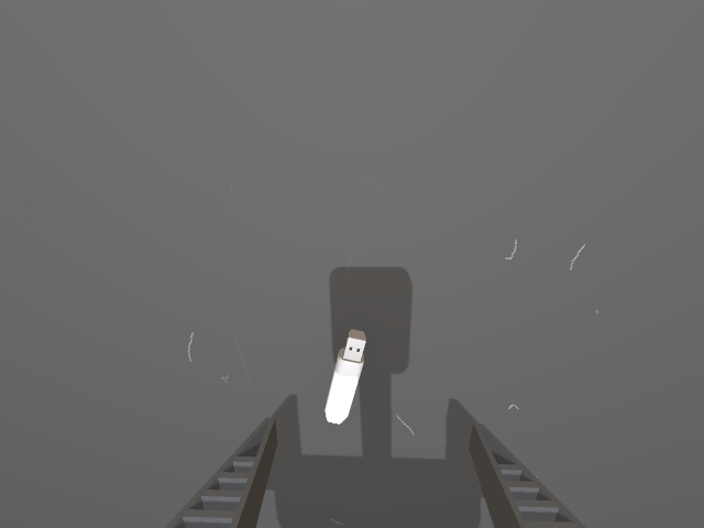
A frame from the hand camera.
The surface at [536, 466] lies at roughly 17.7 cm from the camera.
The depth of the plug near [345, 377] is 14.6 cm.
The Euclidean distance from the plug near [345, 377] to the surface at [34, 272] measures 15.0 cm.
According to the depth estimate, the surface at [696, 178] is 11.8 cm from the camera.
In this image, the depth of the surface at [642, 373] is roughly 15.1 cm.
